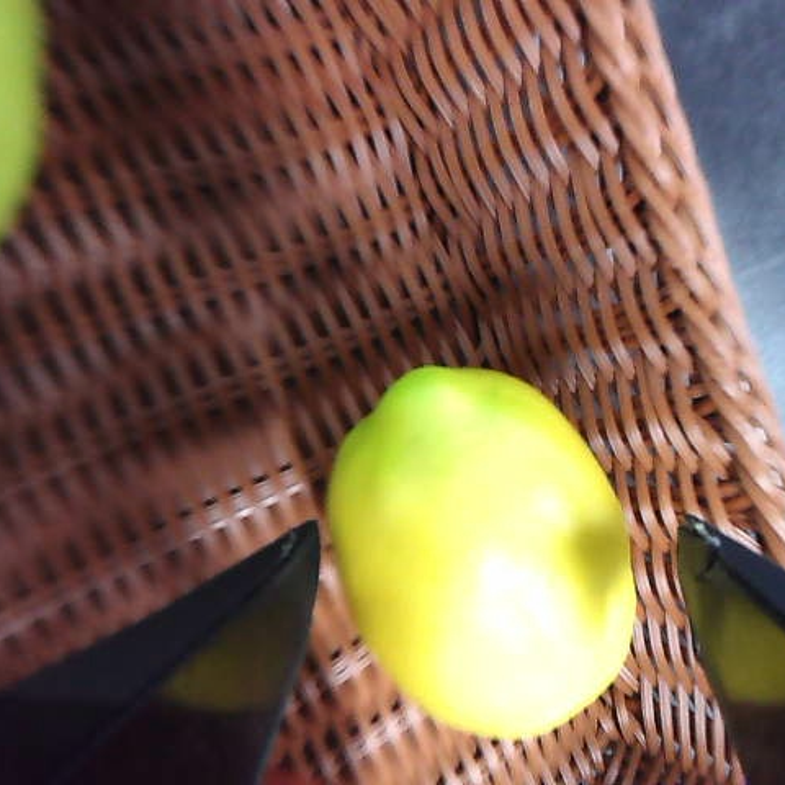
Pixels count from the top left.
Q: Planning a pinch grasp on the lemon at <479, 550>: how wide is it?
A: Looks like 54 millimetres.
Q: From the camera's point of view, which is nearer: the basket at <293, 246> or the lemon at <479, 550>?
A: The nearer one is the lemon.
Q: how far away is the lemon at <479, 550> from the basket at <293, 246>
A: roughly 83 millimetres
